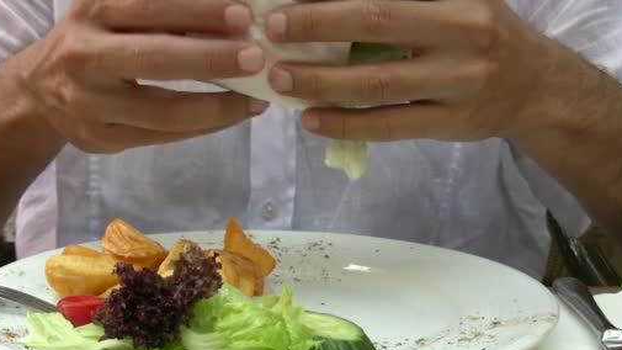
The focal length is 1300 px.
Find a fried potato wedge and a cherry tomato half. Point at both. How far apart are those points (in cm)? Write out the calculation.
Fried potato wedge: pixel (80, 275), depth ≈ 72.5 cm
Cherry tomato half: pixel (79, 308), depth ≈ 68.2 cm
Difference in the image plane ≈ 1.6 cm
Depth difference = 72.5 - 68.2 = 4.3 cm
Total distance = √(difference in the image plane² + depth difference²) = √(1.6² + 4.3²) = 4.6 cm
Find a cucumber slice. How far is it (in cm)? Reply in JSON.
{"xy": [338, 340], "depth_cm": 65.0}
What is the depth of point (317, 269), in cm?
81.5
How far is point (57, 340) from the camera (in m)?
0.640
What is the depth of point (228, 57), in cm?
64.6
